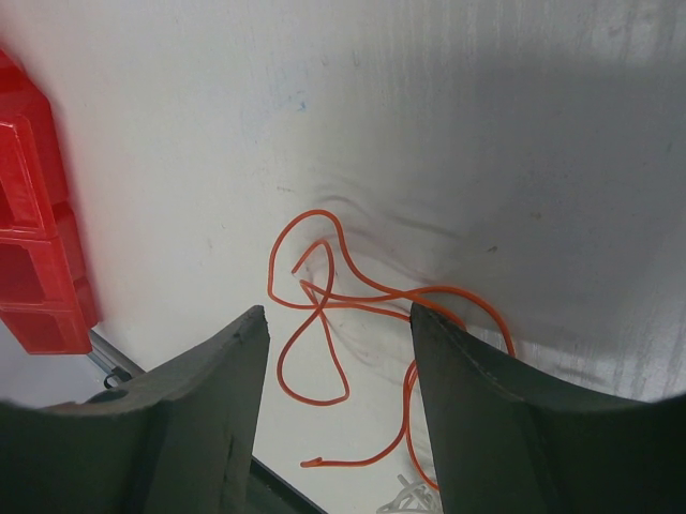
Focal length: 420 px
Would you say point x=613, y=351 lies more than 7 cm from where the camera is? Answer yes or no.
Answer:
yes
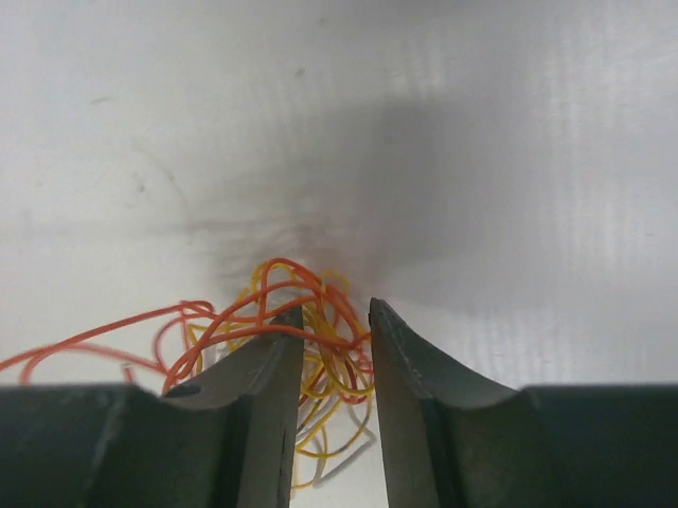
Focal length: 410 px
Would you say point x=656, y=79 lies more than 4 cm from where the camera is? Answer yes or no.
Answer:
yes
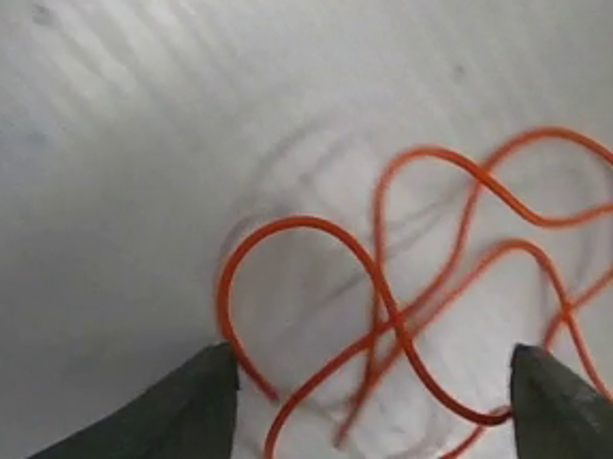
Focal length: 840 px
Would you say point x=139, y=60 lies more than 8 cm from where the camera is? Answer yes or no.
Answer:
yes
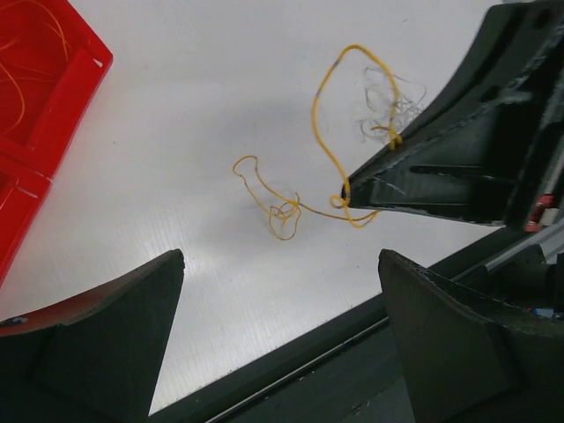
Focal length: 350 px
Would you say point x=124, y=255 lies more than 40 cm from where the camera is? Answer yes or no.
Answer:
no
